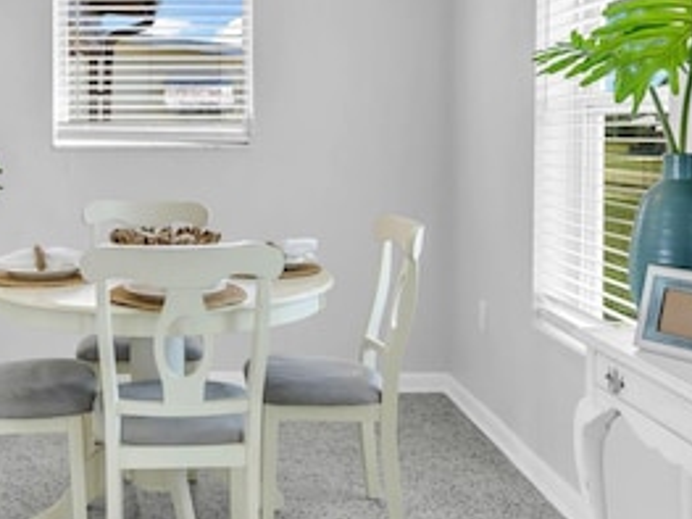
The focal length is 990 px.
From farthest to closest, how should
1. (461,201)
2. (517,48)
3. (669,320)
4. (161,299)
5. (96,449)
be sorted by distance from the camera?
(461,201), (517,48), (96,449), (161,299), (669,320)

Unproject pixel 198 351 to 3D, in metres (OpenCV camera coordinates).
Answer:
(-0.54, 0.34, 3.65)

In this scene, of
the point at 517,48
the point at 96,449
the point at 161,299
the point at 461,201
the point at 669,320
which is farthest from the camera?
the point at 461,201

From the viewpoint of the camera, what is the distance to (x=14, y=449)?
387 cm

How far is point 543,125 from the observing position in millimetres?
3832

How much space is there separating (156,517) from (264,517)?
15.4 inches

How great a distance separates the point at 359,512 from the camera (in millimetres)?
3440

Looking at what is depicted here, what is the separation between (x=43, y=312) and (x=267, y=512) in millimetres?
987

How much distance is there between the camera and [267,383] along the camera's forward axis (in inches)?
122

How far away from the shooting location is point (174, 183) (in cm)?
484

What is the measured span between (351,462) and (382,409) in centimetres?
87

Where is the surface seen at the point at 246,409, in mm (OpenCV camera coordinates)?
(-270, 394, 2662)

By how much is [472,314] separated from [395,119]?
3.31 ft

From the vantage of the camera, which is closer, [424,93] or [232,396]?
[232,396]

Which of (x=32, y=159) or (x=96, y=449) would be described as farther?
(x=32, y=159)

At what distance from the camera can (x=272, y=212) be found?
4.93 m

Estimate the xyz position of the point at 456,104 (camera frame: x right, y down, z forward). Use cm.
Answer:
(52, -75, 490)

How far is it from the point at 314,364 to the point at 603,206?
1.08 metres

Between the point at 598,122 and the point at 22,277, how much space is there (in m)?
1.95

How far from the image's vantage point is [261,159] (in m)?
4.89

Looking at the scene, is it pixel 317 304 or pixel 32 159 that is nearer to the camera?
pixel 317 304

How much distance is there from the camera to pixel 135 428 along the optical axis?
264 cm

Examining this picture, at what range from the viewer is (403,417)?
4.64 meters
